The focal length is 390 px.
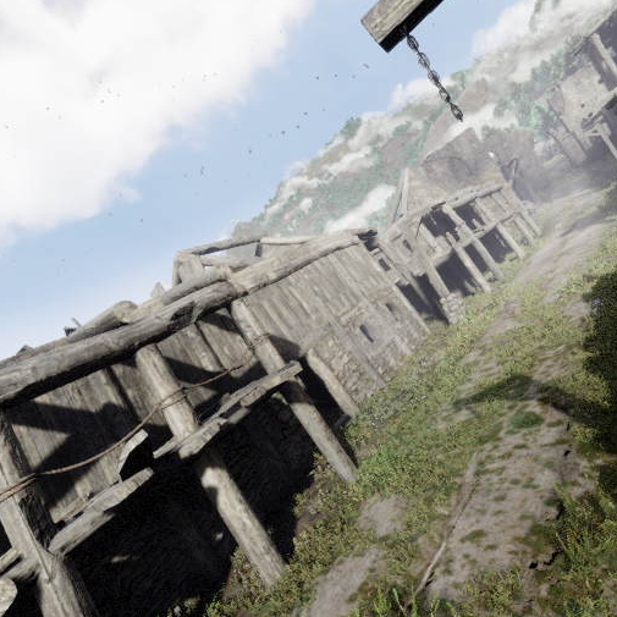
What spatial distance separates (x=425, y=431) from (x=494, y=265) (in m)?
15.2

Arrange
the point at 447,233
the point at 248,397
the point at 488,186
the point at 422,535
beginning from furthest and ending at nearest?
the point at 488,186 > the point at 447,233 > the point at 248,397 > the point at 422,535

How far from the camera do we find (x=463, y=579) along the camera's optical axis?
412 cm

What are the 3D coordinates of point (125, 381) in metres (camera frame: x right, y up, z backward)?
(-3.88, -1.52, -8.73)

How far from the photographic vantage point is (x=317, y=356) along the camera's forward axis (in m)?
12.3

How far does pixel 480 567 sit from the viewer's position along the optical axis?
13.9 ft

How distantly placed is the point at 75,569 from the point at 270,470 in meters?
4.99

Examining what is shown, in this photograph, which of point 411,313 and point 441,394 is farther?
point 411,313

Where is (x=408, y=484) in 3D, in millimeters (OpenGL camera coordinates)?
(1601, -2751, -6344)

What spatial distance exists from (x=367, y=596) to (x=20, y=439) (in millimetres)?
6326

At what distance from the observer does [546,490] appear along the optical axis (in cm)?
458

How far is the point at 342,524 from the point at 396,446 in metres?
2.12

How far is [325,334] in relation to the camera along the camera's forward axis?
13.1m

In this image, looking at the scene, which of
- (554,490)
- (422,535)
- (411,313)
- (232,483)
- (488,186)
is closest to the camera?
(554,490)

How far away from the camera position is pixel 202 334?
10.3 m

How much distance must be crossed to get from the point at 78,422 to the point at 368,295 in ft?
35.3

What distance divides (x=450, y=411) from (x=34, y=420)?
792cm

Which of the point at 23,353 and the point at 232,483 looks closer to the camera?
the point at 232,483

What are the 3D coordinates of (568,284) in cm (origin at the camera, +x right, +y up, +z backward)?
(765, 74, -1105)

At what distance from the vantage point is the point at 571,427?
5.20m

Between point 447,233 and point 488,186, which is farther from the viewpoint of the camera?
point 488,186

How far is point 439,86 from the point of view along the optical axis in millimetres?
2196

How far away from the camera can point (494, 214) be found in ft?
81.5
